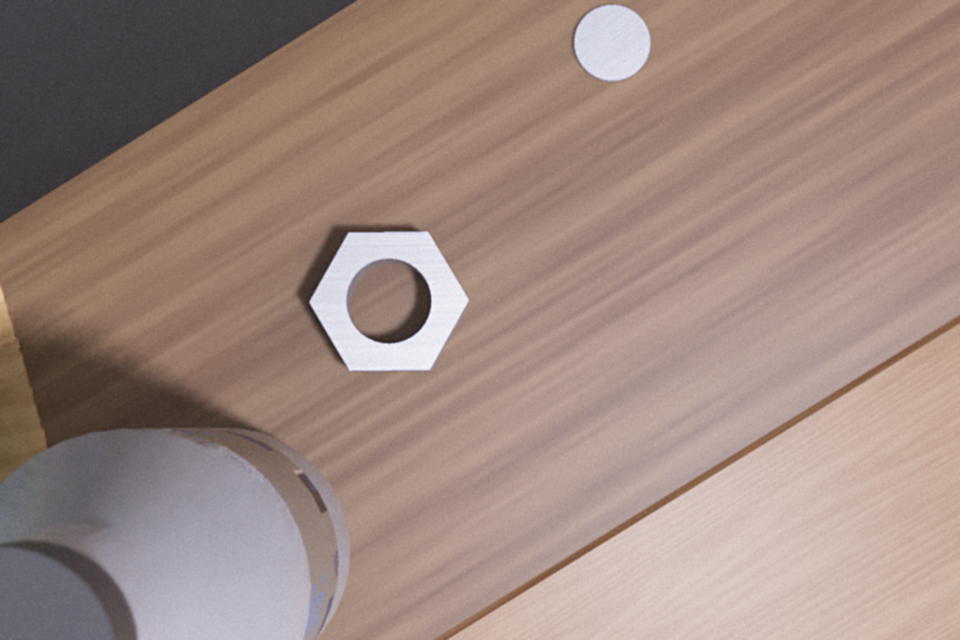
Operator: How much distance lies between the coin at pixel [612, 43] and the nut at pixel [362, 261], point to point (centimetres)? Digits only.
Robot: 8.2
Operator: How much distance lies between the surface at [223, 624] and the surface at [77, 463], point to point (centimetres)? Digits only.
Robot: 3.9
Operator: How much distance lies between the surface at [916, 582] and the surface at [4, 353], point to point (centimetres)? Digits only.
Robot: 70.3
